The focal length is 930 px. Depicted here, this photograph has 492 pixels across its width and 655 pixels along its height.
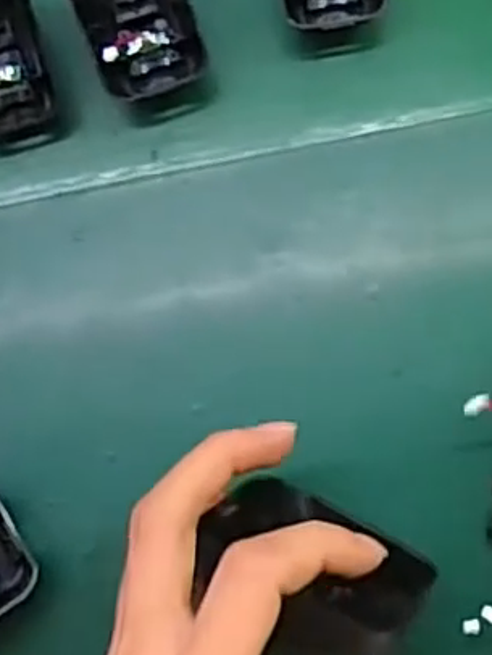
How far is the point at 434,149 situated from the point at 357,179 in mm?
34

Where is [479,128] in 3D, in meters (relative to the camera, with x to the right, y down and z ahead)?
(0.095, -0.081, 0.364)

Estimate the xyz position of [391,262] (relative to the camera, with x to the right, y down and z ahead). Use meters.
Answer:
(0.056, -0.025, 0.354)

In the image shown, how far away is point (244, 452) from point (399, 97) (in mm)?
172

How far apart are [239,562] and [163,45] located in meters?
0.214

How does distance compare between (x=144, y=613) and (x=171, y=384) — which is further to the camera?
(x=171, y=384)

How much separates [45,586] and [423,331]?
16.6cm

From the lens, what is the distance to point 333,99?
380 millimetres

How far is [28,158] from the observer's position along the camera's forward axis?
0.385 metres

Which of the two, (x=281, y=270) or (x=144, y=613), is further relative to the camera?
(x=281, y=270)

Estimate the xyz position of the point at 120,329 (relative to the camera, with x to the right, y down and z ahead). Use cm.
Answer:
(-4.7, 0.0, 36.0)

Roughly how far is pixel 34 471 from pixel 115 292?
72 millimetres

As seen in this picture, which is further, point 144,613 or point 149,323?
point 149,323

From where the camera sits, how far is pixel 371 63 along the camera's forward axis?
0.383m

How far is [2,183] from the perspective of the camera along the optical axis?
38.5cm

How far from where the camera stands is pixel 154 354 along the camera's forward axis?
357 millimetres

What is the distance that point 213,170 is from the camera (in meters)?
0.372

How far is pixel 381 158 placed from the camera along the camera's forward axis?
0.367m

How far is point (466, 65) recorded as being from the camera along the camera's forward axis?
1.227ft

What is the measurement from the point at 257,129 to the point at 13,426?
0.492ft

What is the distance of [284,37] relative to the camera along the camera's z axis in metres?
0.387
